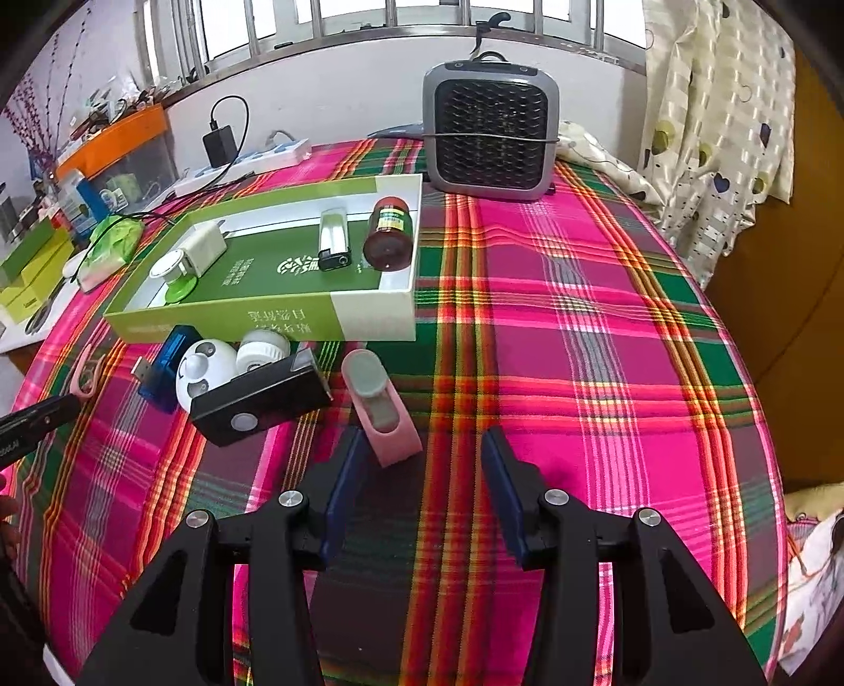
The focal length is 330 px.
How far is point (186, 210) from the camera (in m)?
0.352
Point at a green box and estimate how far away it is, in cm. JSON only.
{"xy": [222, 317], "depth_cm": 15.6}
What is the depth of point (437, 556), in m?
0.104
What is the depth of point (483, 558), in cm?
10.2
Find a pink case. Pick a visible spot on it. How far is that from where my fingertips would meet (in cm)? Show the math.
Where the fingertips would meet: pixel (422, 443), depth ~ 12.9 cm
Pink case: pixel (383, 409), depth ~ 12.5 cm
Forward = object depth - fingertip depth = 12.5 - 12.9 = -0.4 cm
Right of the fingertips ~ -1.5 cm
Down from the fingertips ~ -1.5 cm
Total distance = sqrt(forward**2 + right**2 + down**2) = sqrt((-0.4)**2 + (-1.5)**2 + (-1.5)**2) = 2.2 cm
